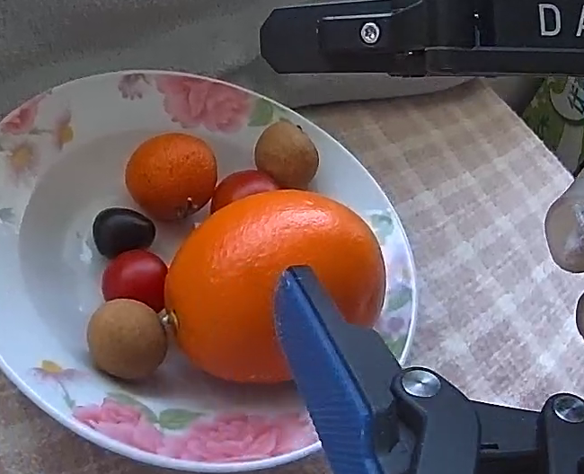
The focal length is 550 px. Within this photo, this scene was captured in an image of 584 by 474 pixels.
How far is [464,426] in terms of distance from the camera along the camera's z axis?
0.080m

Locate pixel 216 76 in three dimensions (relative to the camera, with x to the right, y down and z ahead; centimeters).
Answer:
(-3.7, -8.0, 26.8)

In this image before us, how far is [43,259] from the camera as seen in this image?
0.187 metres

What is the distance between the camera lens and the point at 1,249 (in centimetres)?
17.1

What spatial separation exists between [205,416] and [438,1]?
5.33 inches

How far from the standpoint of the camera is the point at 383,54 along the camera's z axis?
129 millimetres

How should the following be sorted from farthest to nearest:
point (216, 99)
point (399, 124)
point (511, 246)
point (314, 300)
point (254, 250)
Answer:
1. point (399, 124)
2. point (511, 246)
3. point (216, 99)
4. point (254, 250)
5. point (314, 300)

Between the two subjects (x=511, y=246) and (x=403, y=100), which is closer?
(x=511, y=246)

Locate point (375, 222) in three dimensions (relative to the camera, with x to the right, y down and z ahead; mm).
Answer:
(37, -6, 244)

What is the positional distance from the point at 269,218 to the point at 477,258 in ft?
0.578

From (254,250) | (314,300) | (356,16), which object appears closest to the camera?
(314,300)

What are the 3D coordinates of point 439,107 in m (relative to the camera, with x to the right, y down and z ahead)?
(0.112, -0.088, 0.391)

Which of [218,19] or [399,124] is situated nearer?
[218,19]

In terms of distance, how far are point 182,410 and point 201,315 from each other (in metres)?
0.034

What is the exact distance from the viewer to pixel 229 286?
0.162 metres

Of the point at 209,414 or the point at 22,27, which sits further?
the point at 22,27

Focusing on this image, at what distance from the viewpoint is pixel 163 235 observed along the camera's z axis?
0.221m

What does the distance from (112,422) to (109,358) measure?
0.024 meters

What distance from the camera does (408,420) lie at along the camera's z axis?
8.3cm

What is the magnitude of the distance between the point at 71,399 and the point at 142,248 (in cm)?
7.1

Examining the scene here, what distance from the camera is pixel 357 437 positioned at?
0.268ft

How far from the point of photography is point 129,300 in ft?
0.567

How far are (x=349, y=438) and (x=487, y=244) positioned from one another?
256mm
